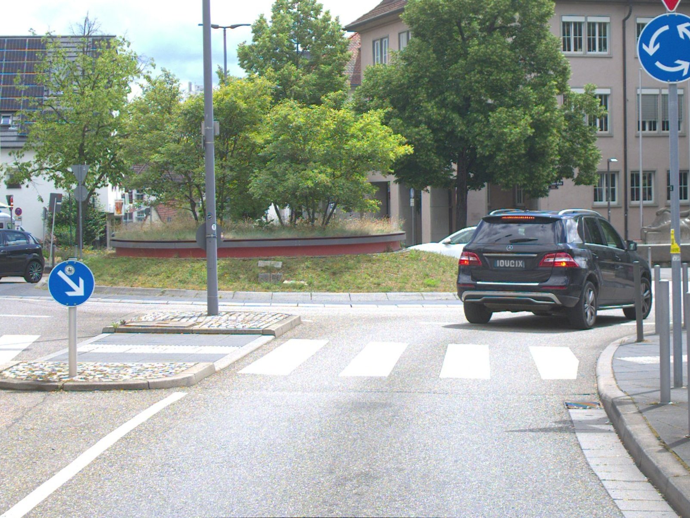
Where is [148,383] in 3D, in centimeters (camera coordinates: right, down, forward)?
(-172, 109, 1294)

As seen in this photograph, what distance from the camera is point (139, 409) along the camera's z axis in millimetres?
11782

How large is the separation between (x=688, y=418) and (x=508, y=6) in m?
46.0

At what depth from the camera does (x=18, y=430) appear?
1080 cm

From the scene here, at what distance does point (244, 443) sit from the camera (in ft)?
34.0

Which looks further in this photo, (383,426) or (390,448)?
(383,426)

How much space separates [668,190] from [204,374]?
57.6m

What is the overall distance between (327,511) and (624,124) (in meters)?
61.8

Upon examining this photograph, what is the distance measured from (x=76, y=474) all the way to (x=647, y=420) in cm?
417

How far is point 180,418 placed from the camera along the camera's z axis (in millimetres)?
11369

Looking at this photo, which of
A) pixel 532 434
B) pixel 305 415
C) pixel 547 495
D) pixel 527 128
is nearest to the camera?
pixel 547 495

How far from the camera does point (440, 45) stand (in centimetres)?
5817

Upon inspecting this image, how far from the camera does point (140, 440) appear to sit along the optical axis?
405 inches

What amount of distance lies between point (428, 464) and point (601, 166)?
164 feet

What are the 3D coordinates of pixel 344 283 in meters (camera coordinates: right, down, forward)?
(0.00, 0.50, 30.47)

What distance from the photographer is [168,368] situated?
14.1 meters

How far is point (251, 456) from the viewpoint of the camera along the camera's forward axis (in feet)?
32.4

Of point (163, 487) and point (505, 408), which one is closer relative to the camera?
point (163, 487)

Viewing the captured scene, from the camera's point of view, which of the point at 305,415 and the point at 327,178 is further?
the point at 327,178

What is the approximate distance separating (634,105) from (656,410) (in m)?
58.4

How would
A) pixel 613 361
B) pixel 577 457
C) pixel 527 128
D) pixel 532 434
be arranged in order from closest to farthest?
pixel 577 457
pixel 532 434
pixel 613 361
pixel 527 128

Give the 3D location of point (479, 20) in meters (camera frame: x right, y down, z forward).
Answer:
(5.31, -9.32, 58.30)

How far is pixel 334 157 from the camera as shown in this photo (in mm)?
32778
